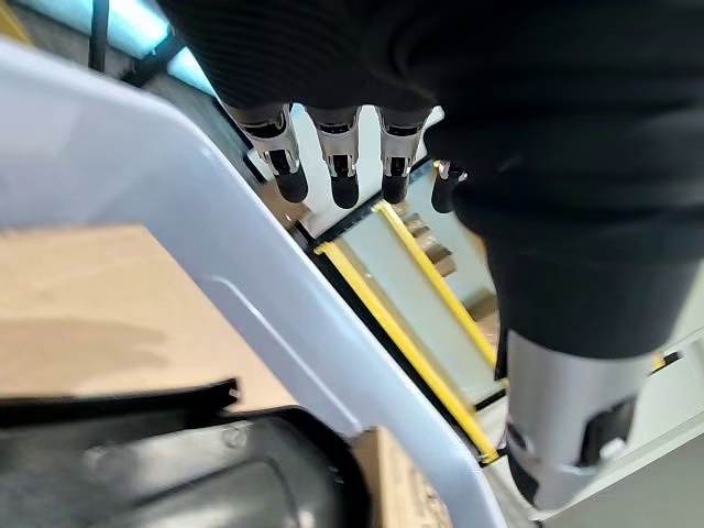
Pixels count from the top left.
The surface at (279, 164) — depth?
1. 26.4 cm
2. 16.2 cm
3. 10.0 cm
2
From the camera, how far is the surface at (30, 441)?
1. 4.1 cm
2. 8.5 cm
2
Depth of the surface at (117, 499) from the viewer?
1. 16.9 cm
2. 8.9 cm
2
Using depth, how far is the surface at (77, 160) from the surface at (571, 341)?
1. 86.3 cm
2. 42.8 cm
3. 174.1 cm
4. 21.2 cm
4
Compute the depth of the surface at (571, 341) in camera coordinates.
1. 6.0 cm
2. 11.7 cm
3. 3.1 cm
1
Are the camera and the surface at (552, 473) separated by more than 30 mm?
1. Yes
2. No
1
